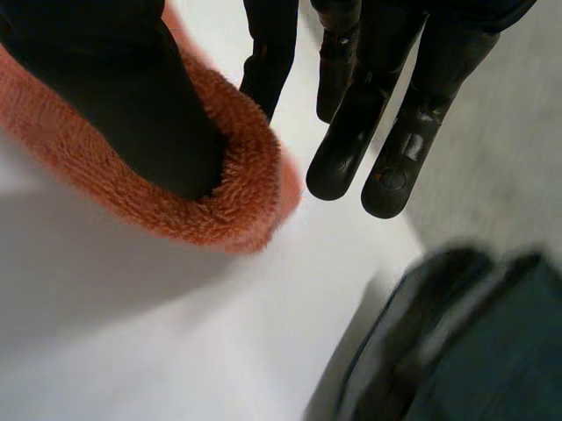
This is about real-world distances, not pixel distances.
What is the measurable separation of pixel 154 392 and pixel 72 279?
63 mm

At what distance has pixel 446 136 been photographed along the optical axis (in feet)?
1.961

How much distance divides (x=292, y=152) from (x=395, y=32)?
0.266 meters

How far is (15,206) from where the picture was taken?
145 mm

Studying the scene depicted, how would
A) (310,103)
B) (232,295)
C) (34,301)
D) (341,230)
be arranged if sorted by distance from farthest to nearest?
(310,103)
(341,230)
(232,295)
(34,301)

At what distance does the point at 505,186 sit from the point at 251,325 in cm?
53.4

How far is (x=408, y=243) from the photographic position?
0.581 metres

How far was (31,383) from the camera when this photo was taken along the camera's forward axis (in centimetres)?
12.4

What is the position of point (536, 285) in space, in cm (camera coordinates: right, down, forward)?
(18.6, 5.6, 24.6)

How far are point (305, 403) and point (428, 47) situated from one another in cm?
21.9

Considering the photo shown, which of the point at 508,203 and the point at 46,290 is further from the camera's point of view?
the point at 508,203

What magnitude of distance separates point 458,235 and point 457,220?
2.7cm

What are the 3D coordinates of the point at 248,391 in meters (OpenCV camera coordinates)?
(-0.017, 0.105, 0.197)

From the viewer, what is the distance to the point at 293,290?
0.270 metres

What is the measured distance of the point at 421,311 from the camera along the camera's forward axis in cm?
28.4

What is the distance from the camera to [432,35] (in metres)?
0.100

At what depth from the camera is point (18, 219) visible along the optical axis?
0.144 meters

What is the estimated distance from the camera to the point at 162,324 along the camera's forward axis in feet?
0.569

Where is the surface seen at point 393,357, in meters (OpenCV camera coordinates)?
(0.086, 0.112, 0.256)

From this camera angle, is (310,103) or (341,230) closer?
(341,230)

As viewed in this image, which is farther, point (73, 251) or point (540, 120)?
point (540, 120)

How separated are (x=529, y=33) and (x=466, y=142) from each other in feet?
0.580

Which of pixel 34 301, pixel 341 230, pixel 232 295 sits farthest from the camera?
pixel 341 230
